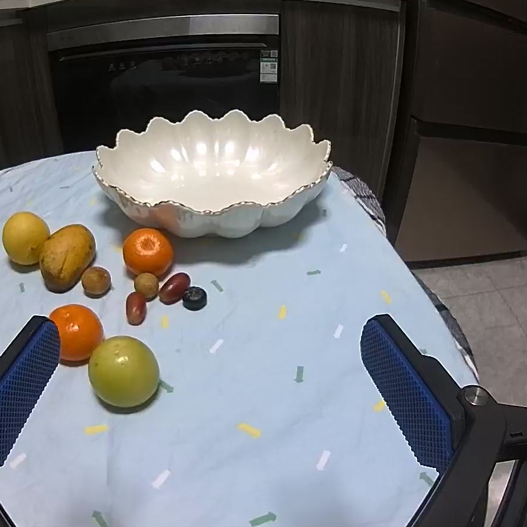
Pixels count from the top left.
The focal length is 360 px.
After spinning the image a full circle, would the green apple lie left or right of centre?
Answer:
Left
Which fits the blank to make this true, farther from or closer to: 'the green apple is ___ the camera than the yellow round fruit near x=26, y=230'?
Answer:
Closer to
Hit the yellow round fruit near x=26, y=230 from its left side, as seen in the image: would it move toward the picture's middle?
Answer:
Yes
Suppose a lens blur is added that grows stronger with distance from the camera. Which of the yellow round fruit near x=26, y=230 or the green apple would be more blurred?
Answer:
The yellow round fruit
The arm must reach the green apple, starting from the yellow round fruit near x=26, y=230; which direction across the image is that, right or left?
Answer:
Right
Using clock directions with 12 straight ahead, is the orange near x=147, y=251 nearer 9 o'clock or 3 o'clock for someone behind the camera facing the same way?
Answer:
9 o'clock
